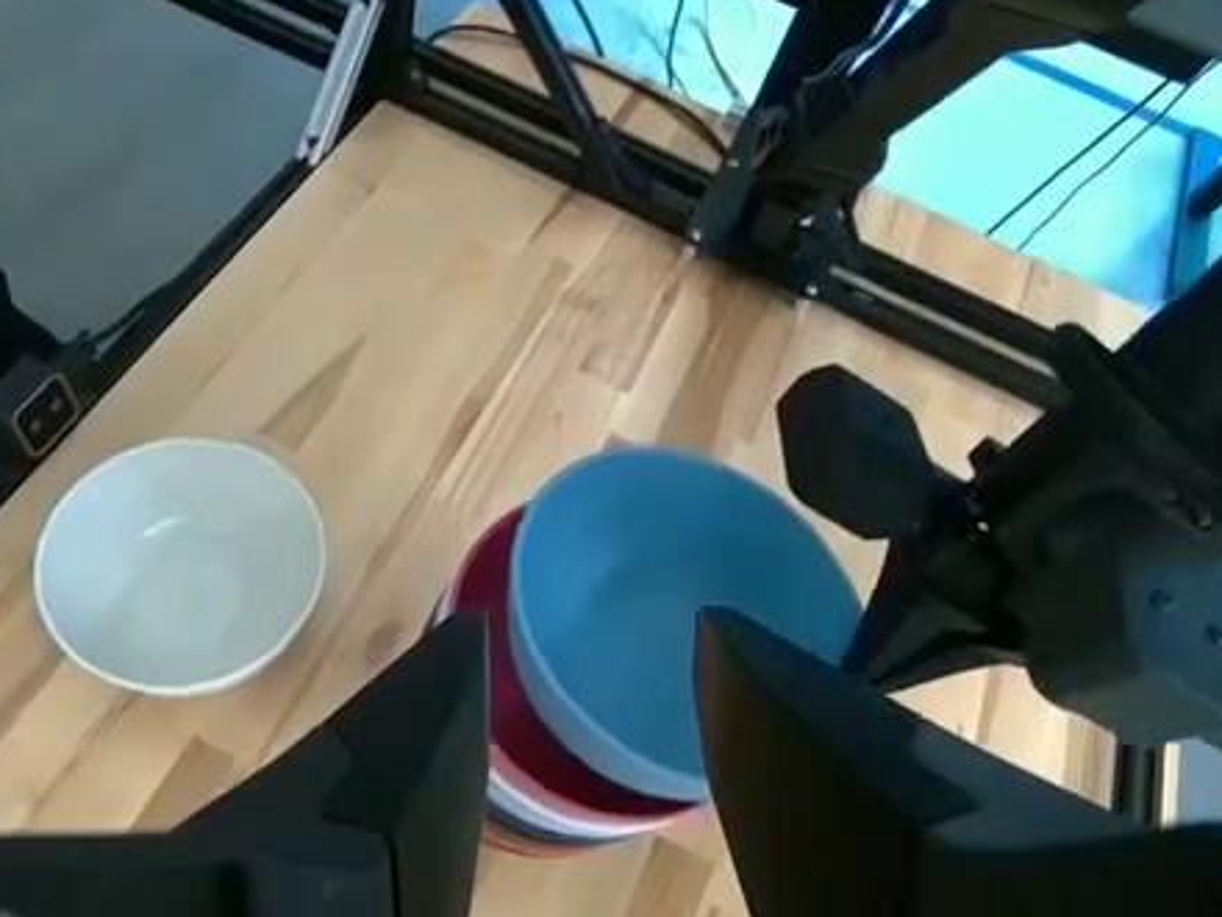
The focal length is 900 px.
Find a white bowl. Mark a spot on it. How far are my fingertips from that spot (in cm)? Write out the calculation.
Where the fingertips would meet: pixel (601, 643), depth ≈ 10.9 cm
White bowl: pixel (181, 568), depth ≈ 52.6 cm
Ahead = object depth - fingertip depth = 52.6 - 10.9 = 41.7 cm
Right of the fingertips ≈ -20.5 cm
Down from the fingertips ≈ 2.8 cm
Straight-line distance = sqrt(ahead^2 + right^2 + down^2) = sqrt(41.7^2 + (-20.5)^2 + 2.8^2) = 46.6 cm
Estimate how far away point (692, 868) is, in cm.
52.4
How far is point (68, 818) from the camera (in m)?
0.478
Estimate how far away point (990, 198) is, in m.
2.398
